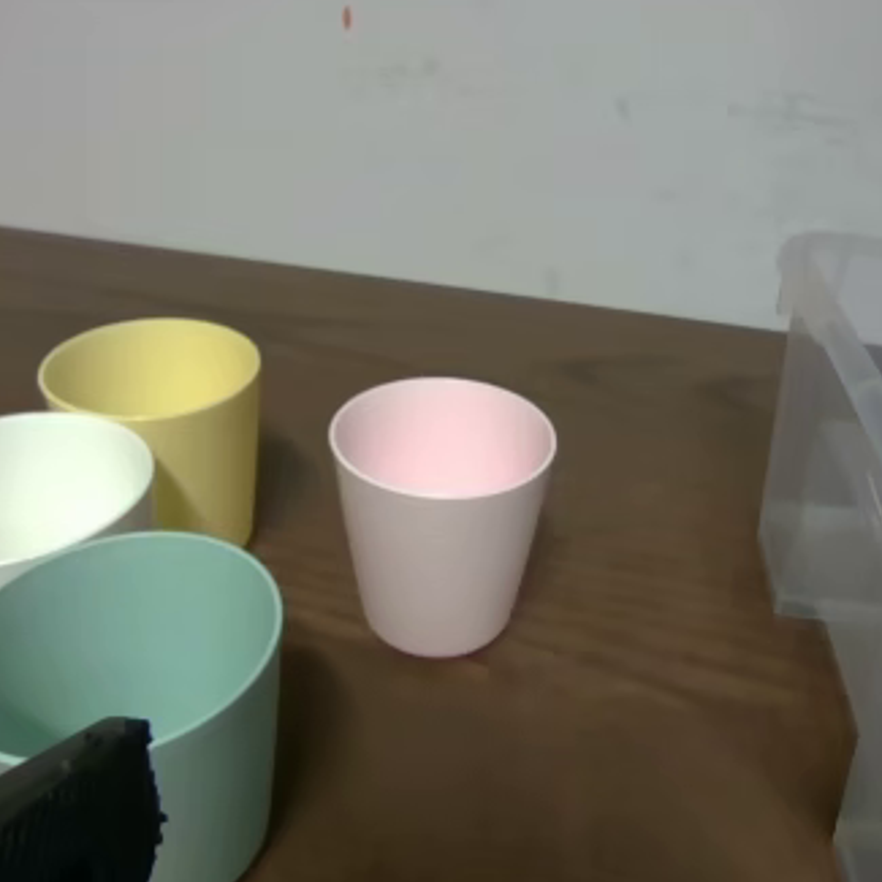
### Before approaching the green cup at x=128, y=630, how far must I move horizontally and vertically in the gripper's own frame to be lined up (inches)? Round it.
left by 5 inches / down by 3 inches

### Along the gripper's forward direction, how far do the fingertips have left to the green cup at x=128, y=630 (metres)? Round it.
about 0.13 metres

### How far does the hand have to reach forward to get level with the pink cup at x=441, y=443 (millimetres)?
about 237 millimetres

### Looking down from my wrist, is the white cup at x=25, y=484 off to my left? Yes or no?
yes

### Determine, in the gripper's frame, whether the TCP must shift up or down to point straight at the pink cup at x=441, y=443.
down

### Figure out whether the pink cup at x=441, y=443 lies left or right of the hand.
left

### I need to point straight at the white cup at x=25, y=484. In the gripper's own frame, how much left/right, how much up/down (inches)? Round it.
left by 7 inches / down by 3 inches

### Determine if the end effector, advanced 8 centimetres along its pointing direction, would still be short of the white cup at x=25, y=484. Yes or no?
yes

